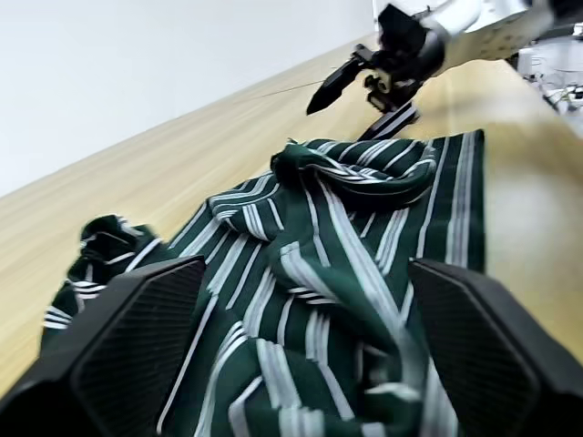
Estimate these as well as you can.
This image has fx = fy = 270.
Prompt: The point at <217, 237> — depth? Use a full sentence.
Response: Along the camera's viewing axis, the point at <217, 237> is 0.241 meters out.

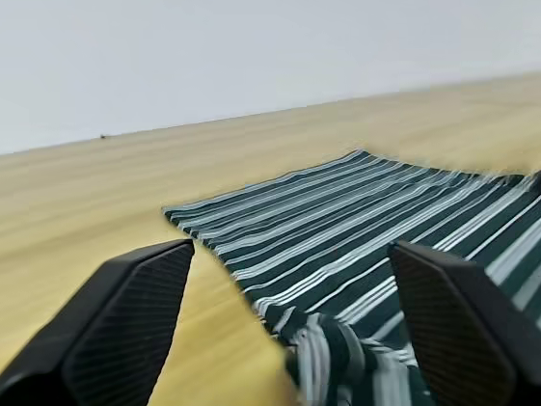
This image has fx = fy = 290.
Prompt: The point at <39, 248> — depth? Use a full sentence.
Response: Along the camera's viewing axis, the point at <39, 248> is 0.282 meters out.

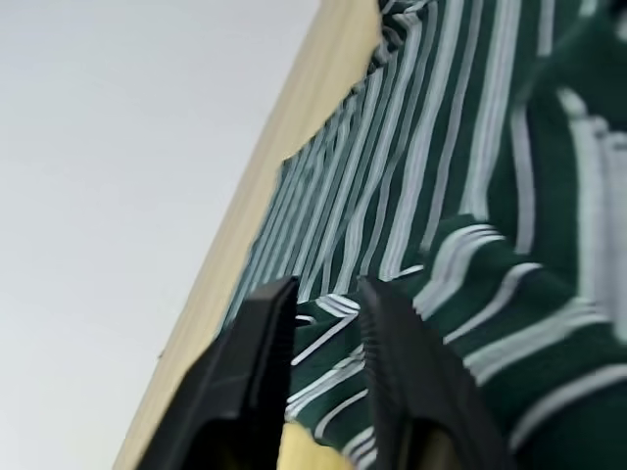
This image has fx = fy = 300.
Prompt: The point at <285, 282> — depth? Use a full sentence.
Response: Along the camera's viewing axis, the point at <285, 282> is 0.085 meters out.

